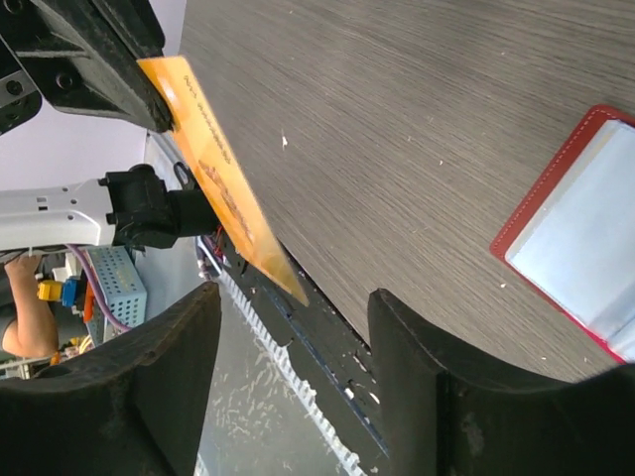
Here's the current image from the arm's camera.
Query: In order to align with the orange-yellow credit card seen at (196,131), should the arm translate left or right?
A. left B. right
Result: A. left
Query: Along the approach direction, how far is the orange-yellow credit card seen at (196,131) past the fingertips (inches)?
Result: 1 inch.
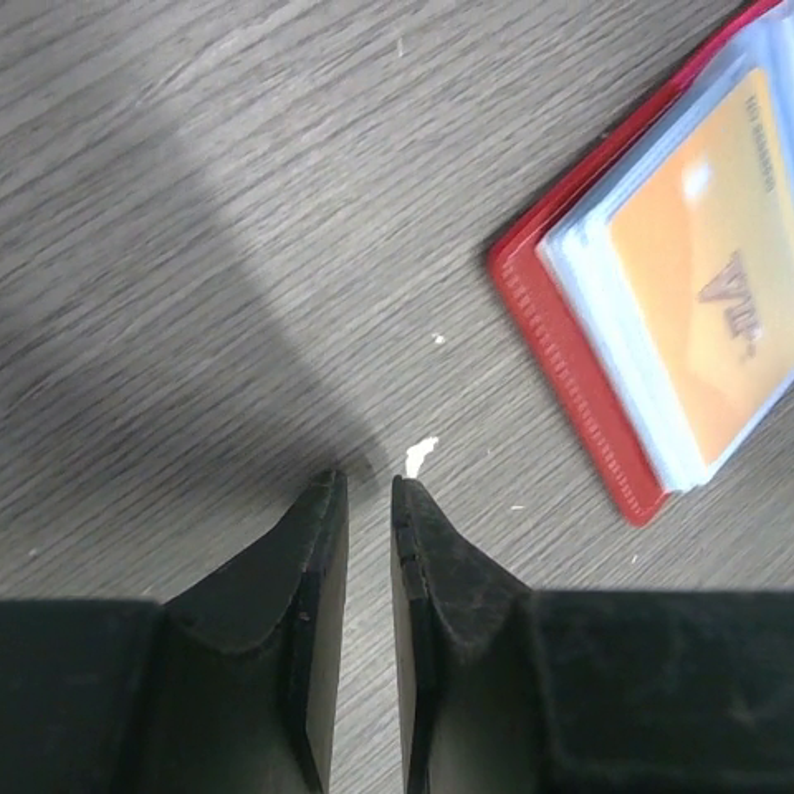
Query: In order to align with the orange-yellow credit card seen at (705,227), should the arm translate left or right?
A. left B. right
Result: B. right
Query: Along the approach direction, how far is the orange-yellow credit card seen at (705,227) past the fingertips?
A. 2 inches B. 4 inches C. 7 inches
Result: A. 2 inches
